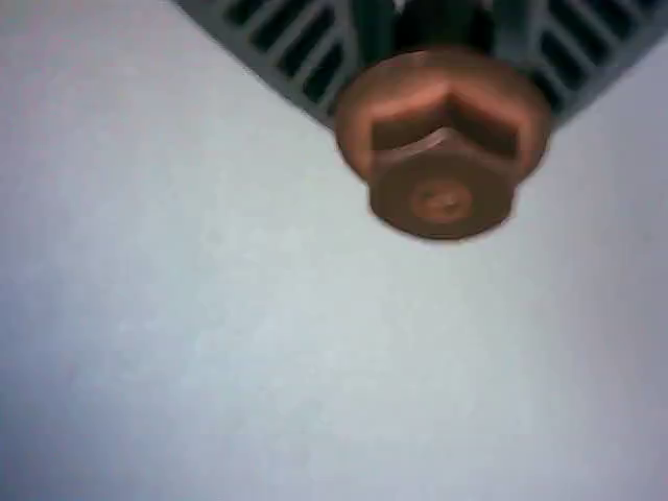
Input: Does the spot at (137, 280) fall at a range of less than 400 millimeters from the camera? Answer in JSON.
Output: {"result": true}
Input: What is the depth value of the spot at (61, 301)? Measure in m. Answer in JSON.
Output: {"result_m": 0.272}
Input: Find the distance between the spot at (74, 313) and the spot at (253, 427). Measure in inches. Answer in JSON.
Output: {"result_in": 4.7}
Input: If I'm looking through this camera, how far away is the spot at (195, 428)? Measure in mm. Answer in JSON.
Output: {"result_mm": 262}
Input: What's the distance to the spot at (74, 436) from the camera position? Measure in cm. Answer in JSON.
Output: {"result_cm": 27.0}
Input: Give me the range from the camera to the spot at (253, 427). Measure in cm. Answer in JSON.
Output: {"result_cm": 25.9}
